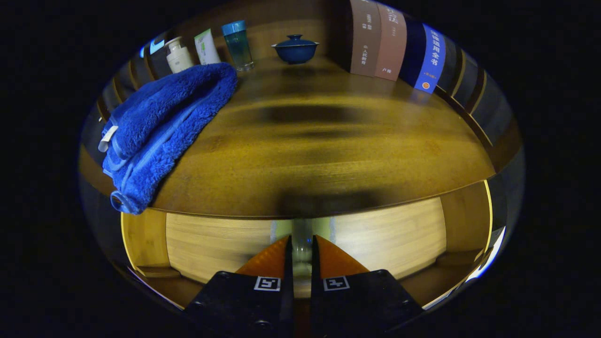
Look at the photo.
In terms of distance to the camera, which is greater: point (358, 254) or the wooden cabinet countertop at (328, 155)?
Point (358, 254).
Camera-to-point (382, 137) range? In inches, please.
3.9 inches.
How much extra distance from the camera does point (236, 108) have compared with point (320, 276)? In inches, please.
2.3 inches.
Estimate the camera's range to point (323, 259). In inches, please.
3.5 inches.
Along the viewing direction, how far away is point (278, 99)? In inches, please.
5.0 inches.
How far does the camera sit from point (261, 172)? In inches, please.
3.5 inches.
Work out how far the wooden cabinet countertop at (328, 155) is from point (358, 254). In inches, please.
6.1 inches.
